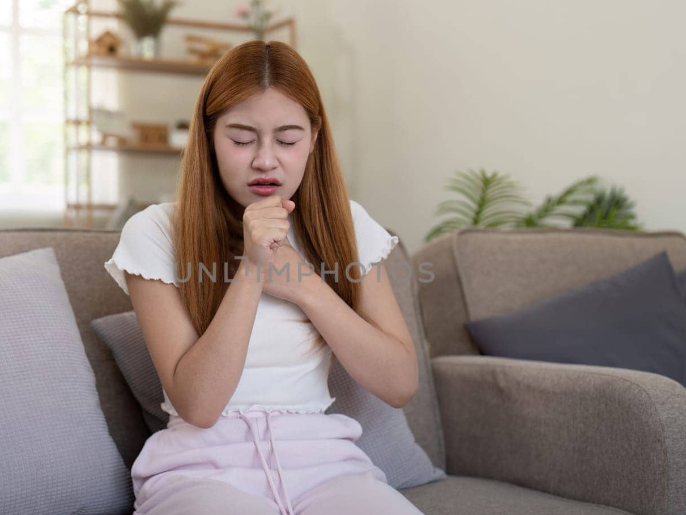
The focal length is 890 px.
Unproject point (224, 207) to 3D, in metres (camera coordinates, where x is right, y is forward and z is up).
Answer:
(-0.19, 1.45, 0.08)

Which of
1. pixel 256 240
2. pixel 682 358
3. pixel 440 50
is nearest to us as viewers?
pixel 256 240

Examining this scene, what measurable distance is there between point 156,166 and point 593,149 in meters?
2.98

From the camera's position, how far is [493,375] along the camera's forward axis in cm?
175

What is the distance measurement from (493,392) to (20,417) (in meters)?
0.90

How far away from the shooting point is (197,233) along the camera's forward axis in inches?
53.8

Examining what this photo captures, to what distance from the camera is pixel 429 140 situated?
4.04 m

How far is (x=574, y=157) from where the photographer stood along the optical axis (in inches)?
122

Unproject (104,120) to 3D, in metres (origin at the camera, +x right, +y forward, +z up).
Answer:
(-1.29, 4.79, 0.74)

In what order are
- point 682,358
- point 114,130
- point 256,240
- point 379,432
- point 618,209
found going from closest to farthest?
1. point 256,240
2. point 379,432
3. point 682,358
4. point 618,209
5. point 114,130

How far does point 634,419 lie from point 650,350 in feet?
1.66

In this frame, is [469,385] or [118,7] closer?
[469,385]

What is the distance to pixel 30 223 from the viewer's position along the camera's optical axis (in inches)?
200

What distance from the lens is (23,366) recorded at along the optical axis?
1.33 m

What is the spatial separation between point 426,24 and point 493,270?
2.25 meters

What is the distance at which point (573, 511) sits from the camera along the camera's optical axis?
1.43m

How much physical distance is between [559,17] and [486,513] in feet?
7.39

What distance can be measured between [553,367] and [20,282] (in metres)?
0.95

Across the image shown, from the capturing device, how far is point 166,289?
4.35ft

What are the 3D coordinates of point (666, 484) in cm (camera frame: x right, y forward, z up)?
(50, 140, -35)

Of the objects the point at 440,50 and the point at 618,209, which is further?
the point at 440,50

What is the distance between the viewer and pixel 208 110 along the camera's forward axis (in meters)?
1.38

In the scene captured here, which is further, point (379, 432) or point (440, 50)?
point (440, 50)
